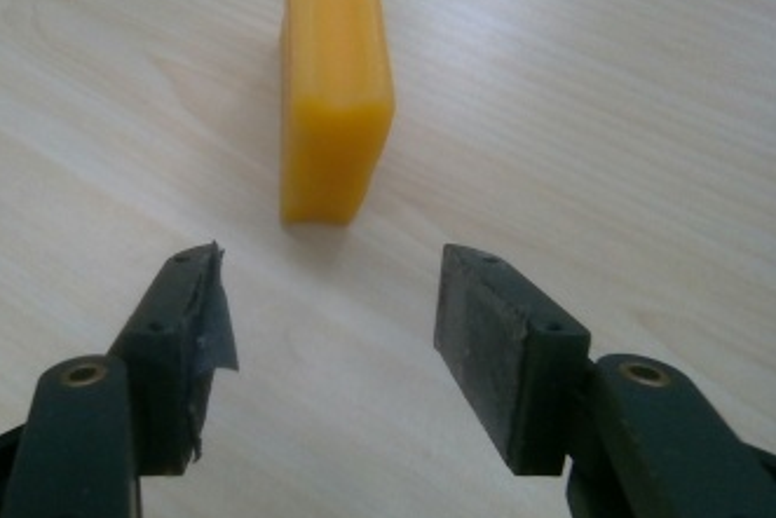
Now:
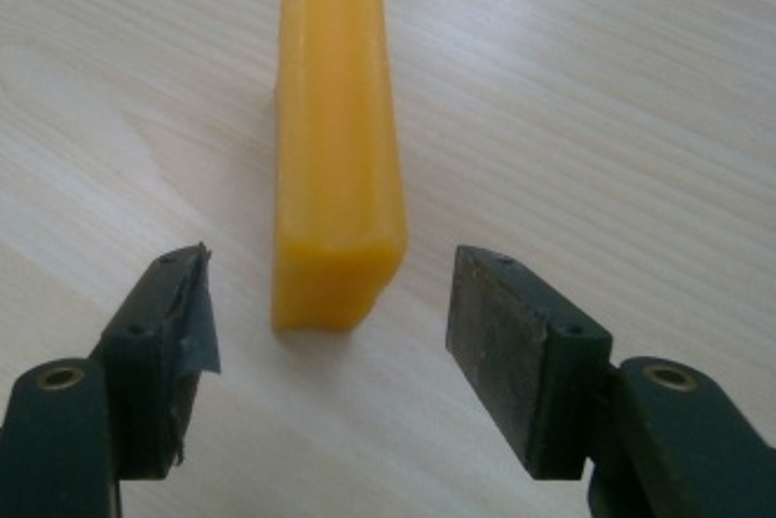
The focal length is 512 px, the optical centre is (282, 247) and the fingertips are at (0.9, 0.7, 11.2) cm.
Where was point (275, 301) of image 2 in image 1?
[284, 193]
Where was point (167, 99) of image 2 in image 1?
[186, 45]
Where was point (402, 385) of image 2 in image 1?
[397, 271]
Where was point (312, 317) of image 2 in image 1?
[317, 203]
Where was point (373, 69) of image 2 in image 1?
out of view
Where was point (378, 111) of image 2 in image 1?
[373, 10]
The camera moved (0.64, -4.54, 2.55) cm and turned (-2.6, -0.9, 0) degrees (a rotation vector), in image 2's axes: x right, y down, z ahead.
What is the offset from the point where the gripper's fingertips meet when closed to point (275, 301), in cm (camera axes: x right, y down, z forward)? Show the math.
Same point in image 1: (284, 193)
Lens distortion: small
Corrected for the turn = (284, 193) rotated by (2.6, 0.9, 0) degrees = (292, 169)
Parallax in y = 169 - 301 = -132 px
Pixels from centre = 169 - 247 = -78 px
Depth = (focal length * move down - pixels from centre * move ahead) / parallax = (512 * (-4.54) - (-78) * 2.55) / (-132) = (-2324.48 - (-198.9)) / (-132) = -2125.58 / (-132) = 16.1 cm
Right of the camera = (x - centre x) * depth / focal length = (275 - 282) * 16.1 / 512 = -0.2 cm
Down from the camera = (y - centre y) * depth / focal length = (301 - 247) * 16.1 / 512 = 1.7 cm
Offset = (right, down, depth) - fingertips = (-0.2, 1.7, 16.1) - (0.9, 0.7, 11.2) = (-1.1, 1.0, 4.9) cm
Would closing now pinch that exact spot? no
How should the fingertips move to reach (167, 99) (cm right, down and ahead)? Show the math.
Same point in image 1: (186, 45)
Lens distortion: small
Corrected for the turn = (186, 45) rotated by (2.6, 0.9, 0) degrees = (193, 18)
Parallax in y = 18 - 99 = -81 px
Pixels from centre = 18 - 247 = -229 px
Depth = (focal length * move down - pixels from centre * move ahead) / parallax = (512 * (-4.54) - (-229) * 2.55) / (-81) = (-2324.48 - (-583.95)) / (-81) = -1740.53 / (-81) = 21.5 cm
Right of the camera = (x - centre x) * depth / focal length = (167 - 282) * 21.5 / 512 = -4.8 cm
Down from the camera = (y - centre y) * depth / focal length = (99 - 247) * 21.5 / 512 = -6.2 cm
Offset = (right, down, depth) - fingertips = (-4.8, -6.2, 21.5) - (0.9, 0.7, 11.2) = (-5.7, -6.9, 10.3) cm
Would closing now pinch that exact spot? no
